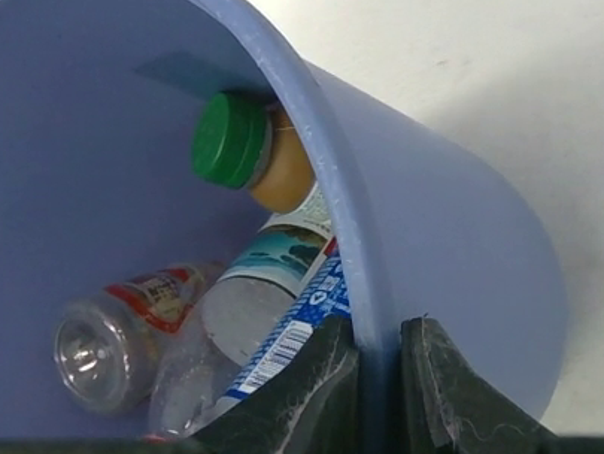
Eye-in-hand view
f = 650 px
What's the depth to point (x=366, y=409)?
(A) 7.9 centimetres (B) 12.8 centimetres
B
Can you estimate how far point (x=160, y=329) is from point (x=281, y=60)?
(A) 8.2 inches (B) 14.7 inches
A
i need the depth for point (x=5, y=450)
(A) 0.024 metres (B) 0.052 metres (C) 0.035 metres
C
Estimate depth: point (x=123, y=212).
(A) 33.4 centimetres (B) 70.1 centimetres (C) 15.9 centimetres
A
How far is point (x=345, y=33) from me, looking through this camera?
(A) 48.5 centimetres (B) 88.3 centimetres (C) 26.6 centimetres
A
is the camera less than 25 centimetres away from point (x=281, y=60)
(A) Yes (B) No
A
